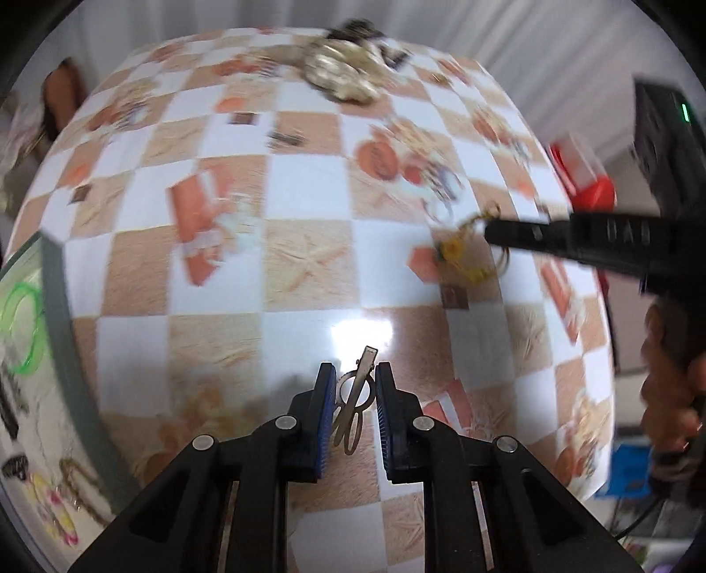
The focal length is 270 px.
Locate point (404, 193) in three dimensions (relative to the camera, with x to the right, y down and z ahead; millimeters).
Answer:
(41, -90, 215)

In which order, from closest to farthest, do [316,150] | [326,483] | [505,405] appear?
1. [326,483]
2. [505,405]
3. [316,150]

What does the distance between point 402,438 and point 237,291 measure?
0.13m

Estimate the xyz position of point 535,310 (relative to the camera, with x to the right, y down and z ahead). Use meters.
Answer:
(0.173, 0.010, 0.221)

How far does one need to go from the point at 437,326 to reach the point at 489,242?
70 millimetres

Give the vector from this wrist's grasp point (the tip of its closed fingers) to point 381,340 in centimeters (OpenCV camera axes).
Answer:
(1.7, -0.9, 4.6)

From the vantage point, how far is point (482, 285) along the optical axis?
0.21 meters

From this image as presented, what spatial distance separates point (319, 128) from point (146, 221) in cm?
17.2

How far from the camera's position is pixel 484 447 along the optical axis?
6.7 centimetres

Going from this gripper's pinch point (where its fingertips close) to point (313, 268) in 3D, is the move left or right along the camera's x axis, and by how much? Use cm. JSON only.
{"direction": "left", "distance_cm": 2.7}

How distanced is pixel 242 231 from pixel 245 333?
0.07m

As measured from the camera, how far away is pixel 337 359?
0.17m

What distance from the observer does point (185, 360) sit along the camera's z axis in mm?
142

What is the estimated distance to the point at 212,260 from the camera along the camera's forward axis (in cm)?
16.2

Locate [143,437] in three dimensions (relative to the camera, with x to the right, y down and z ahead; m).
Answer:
(-0.137, 0.089, 0.119)

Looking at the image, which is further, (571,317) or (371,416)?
(571,317)

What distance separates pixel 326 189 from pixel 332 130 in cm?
7.6

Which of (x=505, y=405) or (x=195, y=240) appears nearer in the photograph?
(x=195, y=240)

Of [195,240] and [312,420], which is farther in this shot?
[195,240]

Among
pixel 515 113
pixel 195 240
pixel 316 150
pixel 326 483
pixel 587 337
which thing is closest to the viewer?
pixel 326 483

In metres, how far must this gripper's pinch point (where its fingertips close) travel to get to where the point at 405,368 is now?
0.06

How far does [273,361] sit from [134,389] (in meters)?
0.10

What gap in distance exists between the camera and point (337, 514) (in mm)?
137

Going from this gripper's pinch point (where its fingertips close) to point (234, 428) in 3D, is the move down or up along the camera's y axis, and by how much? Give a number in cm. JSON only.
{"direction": "down", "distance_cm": 4.3}

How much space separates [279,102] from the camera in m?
0.22

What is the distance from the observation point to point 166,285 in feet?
0.49

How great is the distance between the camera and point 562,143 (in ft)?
2.60
